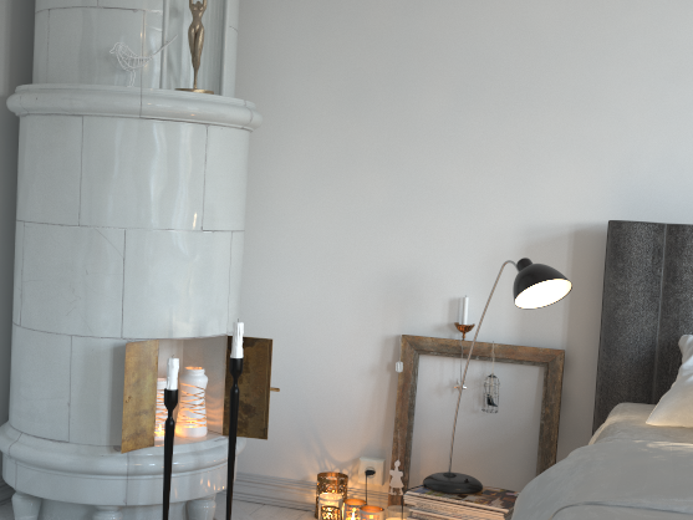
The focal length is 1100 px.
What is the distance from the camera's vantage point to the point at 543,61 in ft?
11.4

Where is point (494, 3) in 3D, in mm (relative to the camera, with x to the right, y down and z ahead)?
(470, -815, 3519)

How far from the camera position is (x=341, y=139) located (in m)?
3.70

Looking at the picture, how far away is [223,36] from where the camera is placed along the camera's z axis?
11.0 ft

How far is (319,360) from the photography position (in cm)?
375

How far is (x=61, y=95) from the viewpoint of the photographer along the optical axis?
10.2ft

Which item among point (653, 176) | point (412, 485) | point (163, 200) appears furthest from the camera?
point (412, 485)

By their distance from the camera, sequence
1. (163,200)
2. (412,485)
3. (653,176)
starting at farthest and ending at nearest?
(412,485)
(653,176)
(163,200)

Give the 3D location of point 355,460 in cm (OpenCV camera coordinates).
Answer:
(3, 68, 372)

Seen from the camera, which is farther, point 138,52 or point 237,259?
point 237,259

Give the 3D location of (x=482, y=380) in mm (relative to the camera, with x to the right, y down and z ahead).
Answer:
(440, 390, 3577)

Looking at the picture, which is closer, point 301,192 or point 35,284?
point 35,284

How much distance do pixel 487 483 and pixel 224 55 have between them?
5.24 feet

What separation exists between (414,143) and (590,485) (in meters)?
1.70

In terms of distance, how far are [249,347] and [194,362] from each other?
0.22 metres

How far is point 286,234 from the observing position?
3766 millimetres

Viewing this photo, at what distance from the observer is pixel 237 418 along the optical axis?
306 cm

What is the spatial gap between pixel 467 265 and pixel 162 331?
1022mm

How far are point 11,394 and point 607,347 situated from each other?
5.92 feet

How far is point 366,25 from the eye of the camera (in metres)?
3.65

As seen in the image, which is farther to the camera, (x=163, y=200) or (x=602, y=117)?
(x=602, y=117)

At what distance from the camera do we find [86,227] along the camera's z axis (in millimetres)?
3133

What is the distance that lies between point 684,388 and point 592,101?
3.35ft
